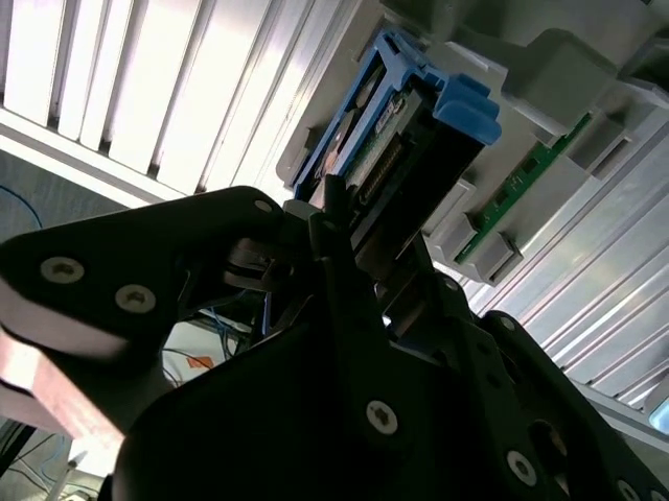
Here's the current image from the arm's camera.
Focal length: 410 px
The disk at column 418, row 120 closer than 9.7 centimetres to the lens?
No.
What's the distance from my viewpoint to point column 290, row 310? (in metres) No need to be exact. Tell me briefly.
Point column 290, row 310 lies at roughly 0.11 metres from the camera.
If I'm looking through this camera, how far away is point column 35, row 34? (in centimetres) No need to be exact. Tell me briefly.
Point column 35, row 34 has a depth from the camera of 28 centimetres.
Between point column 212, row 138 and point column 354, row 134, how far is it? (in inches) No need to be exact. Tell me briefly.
The Euclidean distance from point column 354, row 134 to point column 212, row 138 measures 7 inches.
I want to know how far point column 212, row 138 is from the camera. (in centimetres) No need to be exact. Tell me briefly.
Point column 212, row 138 lies at roughly 31 centimetres from the camera.
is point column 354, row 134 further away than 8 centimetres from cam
Yes.
